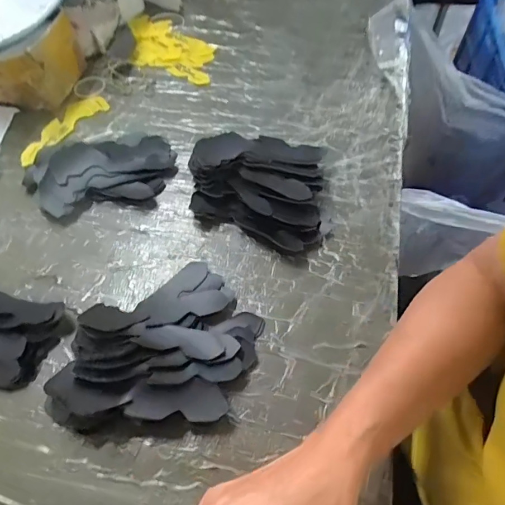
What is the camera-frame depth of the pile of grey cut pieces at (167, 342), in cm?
39.7
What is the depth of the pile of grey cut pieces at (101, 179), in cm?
51.9
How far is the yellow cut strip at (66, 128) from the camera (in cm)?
57.7
